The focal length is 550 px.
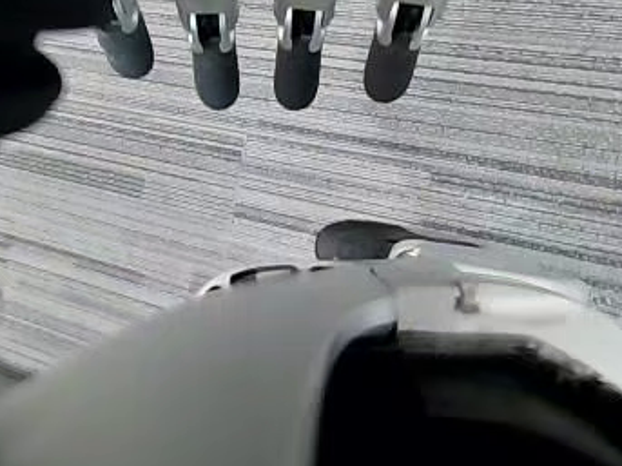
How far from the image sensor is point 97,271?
723 millimetres

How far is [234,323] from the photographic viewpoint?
11.2 centimetres

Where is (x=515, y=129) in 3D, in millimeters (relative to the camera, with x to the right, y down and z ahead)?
(195, -99, 546)

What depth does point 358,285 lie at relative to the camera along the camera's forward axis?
0.152m

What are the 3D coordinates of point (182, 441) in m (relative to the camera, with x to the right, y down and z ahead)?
(-0.021, 0.033, 0.086)

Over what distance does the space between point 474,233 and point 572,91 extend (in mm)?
156

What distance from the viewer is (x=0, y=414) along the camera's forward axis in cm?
8.8

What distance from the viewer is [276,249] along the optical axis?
0.636 m

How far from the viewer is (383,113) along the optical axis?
0.579 metres

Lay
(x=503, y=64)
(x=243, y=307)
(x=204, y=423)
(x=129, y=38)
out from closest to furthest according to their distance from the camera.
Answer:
(x=204, y=423)
(x=243, y=307)
(x=129, y=38)
(x=503, y=64)

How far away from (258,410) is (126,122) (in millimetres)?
657

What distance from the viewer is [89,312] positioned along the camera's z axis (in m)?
0.733

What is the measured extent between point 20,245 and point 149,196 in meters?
0.238

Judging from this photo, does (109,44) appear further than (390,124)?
No

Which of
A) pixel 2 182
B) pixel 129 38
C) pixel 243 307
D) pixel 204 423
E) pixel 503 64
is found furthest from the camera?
pixel 2 182

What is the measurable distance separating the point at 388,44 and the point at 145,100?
0.580 meters

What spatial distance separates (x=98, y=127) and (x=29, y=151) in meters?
0.127

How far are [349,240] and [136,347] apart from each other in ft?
1.594

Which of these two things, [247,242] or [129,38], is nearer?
[129,38]

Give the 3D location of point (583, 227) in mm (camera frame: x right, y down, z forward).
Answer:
(254, -5, 543)

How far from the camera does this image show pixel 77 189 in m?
0.720

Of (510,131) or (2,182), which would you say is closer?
(510,131)

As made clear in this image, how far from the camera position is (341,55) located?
0.584 meters
